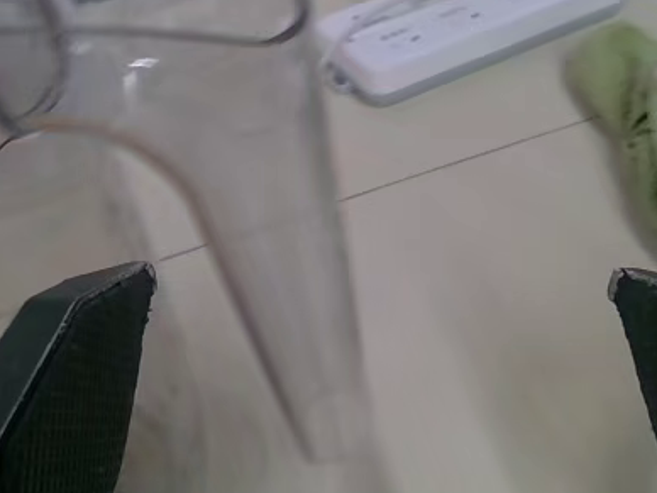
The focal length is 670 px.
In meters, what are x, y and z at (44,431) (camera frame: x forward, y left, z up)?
(0.062, 0.027, -0.018)

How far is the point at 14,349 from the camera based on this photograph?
0.215ft

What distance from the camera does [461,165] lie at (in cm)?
34.2

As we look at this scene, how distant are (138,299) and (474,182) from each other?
26.0cm

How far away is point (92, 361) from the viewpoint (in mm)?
75

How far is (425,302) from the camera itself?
0.902ft

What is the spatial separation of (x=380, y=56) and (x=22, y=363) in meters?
0.354

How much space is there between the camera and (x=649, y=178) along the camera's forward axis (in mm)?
291

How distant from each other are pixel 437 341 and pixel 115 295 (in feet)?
0.629

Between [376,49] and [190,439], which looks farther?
[376,49]

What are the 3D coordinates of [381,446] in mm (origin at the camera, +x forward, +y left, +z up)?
(234, -19, -69)

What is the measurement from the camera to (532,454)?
0.224 metres

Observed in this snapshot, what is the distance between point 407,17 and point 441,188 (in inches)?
5.80

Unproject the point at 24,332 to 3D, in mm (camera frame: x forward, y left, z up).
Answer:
(68, 32, -9)

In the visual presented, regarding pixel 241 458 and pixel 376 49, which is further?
pixel 376 49

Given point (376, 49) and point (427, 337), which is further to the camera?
point (376, 49)

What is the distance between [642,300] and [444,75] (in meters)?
0.325

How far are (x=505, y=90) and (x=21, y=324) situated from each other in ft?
1.165

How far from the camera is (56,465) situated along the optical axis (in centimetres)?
6.5

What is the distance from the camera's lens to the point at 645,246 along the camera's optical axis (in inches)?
11.20

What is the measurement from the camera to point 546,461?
0.725ft
